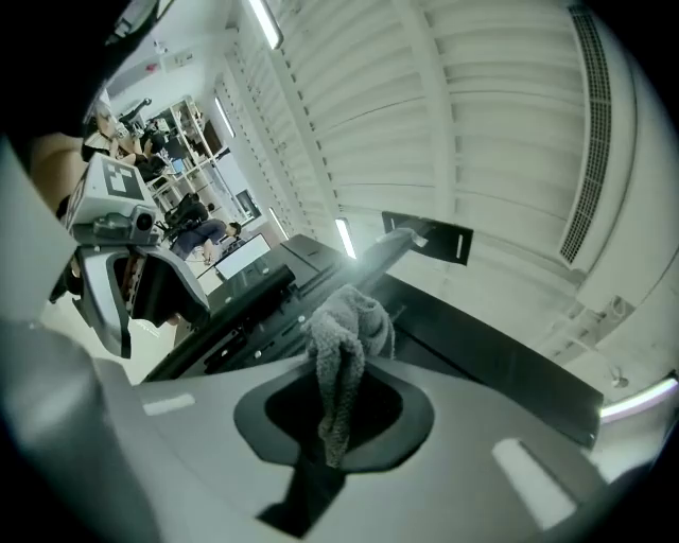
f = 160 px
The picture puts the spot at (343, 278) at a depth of 0.291 meters.
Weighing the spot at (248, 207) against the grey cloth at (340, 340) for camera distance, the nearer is the grey cloth at (340, 340).
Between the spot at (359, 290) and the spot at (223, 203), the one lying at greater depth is the spot at (223, 203).
